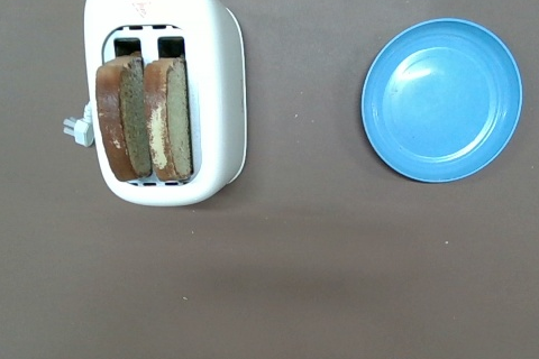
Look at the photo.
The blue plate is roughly 19.6cm across.
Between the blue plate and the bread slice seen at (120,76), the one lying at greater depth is the blue plate.
